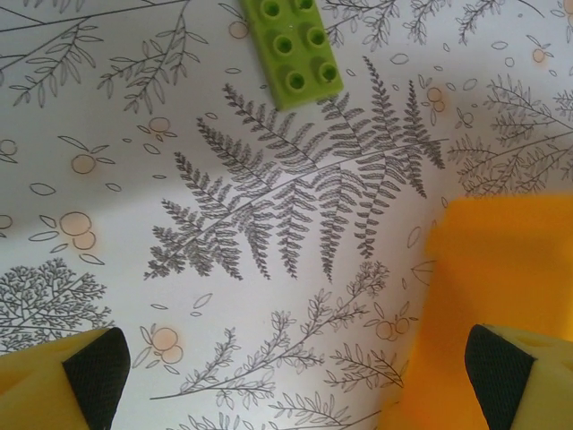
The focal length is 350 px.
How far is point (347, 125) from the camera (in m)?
0.171
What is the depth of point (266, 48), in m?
0.151
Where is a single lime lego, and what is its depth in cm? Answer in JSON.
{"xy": [295, 46], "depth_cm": 15.4}
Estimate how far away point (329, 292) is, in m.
0.169
